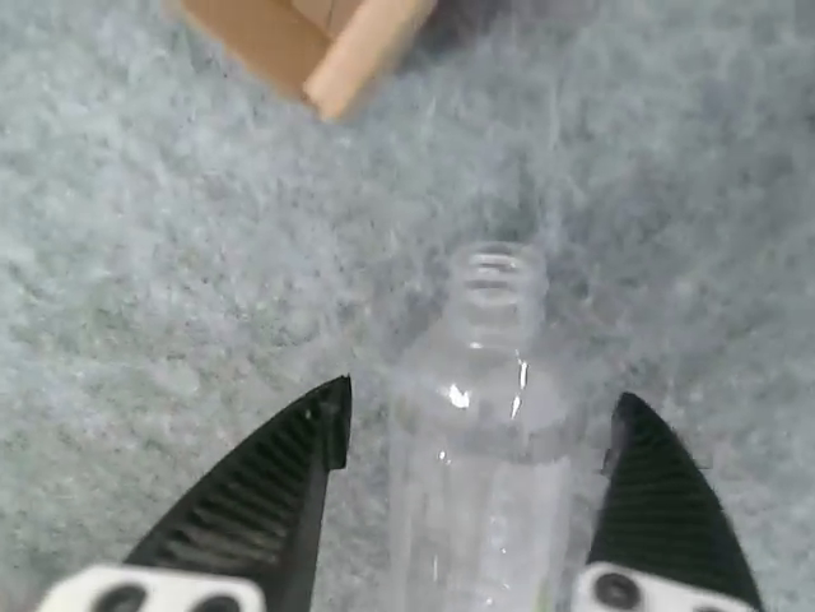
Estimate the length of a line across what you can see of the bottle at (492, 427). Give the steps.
Real size ≈ 4.8 cm
Edge pixels: (390, 426), (573, 428)
Size in pixels = √((573 − 390)² + (428 − 426)²) = 183 px
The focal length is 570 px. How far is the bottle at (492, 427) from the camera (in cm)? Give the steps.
Distance from the camera = focal length × real size / size in pixels = 570 × 4.8 / 183 = 15.0 cm
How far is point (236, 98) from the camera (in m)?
0.118
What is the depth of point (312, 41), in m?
0.110
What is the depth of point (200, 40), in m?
0.114
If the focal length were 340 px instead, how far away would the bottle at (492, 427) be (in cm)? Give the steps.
Distance from the camera = focal length × real size / size in pixels = 340 × 4.8 / 183 = 8.9 cm
